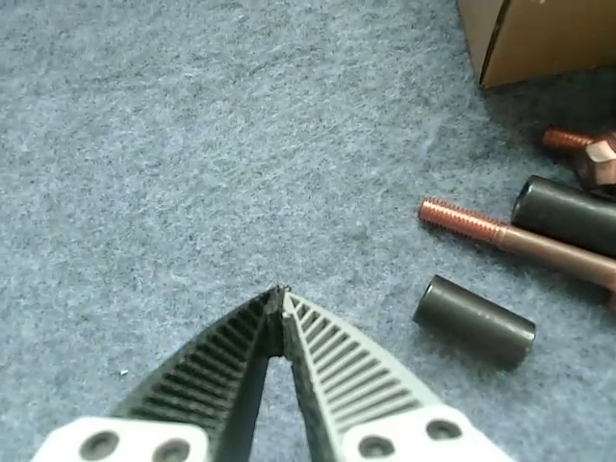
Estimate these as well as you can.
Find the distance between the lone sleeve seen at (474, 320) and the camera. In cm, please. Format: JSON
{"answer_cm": 13.7}

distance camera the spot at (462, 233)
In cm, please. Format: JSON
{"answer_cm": 15.5}

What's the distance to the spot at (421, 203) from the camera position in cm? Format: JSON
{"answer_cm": 16.5}

